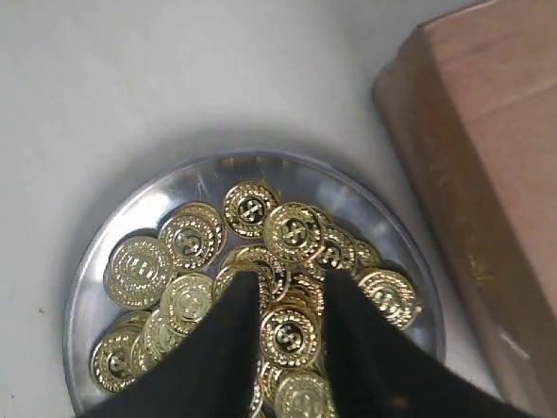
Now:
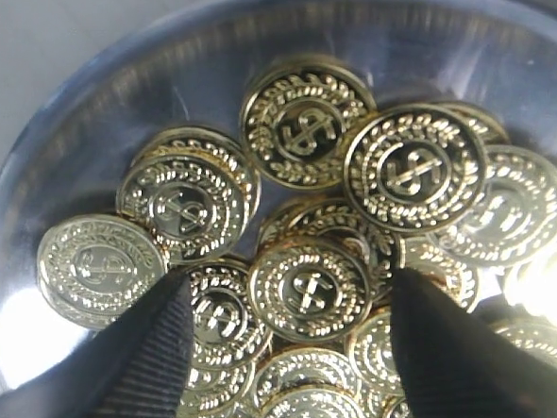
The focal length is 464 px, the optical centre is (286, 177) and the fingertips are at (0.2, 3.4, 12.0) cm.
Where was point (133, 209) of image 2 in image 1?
[165, 238]
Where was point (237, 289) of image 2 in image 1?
[206, 290]
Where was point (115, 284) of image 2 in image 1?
[146, 277]
